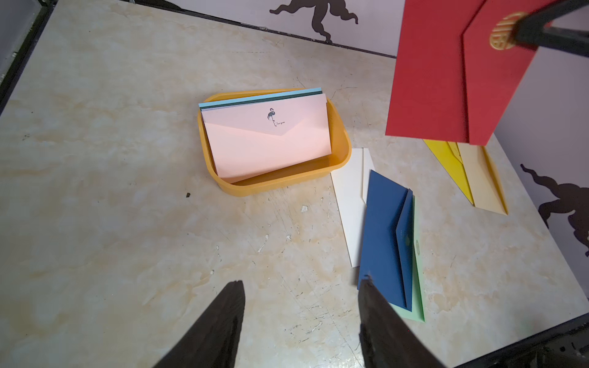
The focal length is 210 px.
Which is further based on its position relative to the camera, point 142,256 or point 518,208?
point 518,208

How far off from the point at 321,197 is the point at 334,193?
0.102 feet

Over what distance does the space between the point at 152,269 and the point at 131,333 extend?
0.214 feet

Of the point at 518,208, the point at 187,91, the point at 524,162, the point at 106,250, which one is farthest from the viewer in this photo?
the point at 524,162

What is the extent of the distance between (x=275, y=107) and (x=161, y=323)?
320 mm

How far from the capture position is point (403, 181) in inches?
18.19

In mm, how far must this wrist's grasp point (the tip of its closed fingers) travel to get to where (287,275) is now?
241

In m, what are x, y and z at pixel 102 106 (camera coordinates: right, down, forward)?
(-0.318, -0.107, 0.337)

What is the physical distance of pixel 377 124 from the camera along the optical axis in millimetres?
510

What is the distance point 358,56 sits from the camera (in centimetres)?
60.3

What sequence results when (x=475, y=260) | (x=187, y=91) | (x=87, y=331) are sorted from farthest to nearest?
1. (x=475, y=260)
2. (x=187, y=91)
3. (x=87, y=331)

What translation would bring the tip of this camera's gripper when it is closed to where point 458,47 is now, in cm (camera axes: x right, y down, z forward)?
(15.0, -16.2, 9.5)

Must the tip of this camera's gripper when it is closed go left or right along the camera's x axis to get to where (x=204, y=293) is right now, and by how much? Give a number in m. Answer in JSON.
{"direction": "left", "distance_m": 0.126}

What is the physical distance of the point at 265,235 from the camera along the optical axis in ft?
1.084

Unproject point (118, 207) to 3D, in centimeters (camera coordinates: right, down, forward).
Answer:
(-25.1, 4.2, 29.0)

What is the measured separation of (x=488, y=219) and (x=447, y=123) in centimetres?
40.7

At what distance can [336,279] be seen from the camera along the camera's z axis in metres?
0.335

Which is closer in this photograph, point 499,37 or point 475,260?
point 499,37

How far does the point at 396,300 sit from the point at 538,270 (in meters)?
0.400

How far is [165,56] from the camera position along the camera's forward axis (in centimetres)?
40.9

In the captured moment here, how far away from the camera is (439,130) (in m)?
0.243

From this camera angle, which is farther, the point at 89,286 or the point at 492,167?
the point at 492,167

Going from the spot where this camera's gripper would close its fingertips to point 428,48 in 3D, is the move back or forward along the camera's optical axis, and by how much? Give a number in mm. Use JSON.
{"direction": "forward", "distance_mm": 105}

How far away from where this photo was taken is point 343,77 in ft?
1.788

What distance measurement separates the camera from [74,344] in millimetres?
229

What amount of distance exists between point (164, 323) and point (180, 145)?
0.788 feet

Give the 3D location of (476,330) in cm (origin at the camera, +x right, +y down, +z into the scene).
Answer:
(32.2, 25.9, 36.8)
